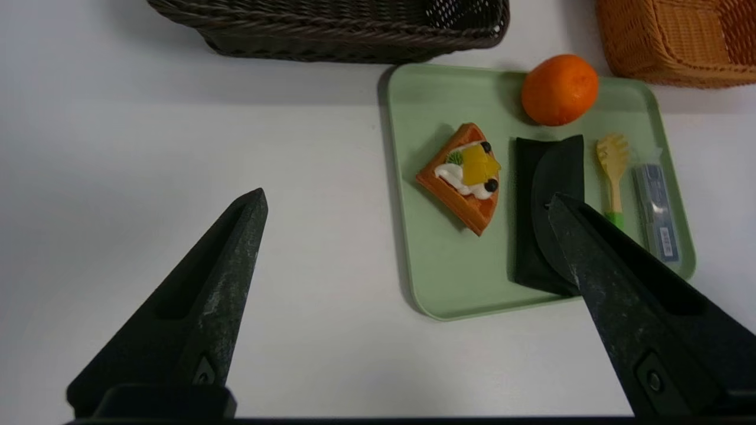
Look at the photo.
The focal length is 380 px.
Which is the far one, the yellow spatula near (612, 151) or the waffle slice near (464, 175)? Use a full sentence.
Seen from the camera, of the yellow spatula near (612, 151) and the waffle slice near (464, 175) the further one is the yellow spatula.
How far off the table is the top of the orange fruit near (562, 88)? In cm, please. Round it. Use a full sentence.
The top of the orange fruit near (562, 88) is 7 cm above the table.
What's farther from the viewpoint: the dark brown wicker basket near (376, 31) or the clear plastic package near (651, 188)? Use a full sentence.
In terms of distance to the camera, between the dark brown wicker basket near (376, 31) and the clear plastic package near (651, 188) the larger belongs to the clear plastic package.
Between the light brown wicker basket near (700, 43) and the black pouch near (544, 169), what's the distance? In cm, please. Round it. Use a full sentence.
The direct distance between the light brown wicker basket near (700, 43) and the black pouch near (544, 169) works out to 40 cm.
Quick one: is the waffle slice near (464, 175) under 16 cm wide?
Yes.
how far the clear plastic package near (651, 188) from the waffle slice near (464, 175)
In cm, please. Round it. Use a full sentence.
The vector from the clear plastic package near (651, 188) to the waffle slice near (464, 175) has a length of 28 cm.
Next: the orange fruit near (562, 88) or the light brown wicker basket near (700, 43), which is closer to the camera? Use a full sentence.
Looking at the orange fruit near (562, 88) and the light brown wicker basket near (700, 43), what sits nearer the lens is the orange fruit.
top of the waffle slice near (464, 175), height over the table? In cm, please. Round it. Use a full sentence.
Measured up from the table, the highest point of the waffle slice near (464, 175) is at 6 cm.
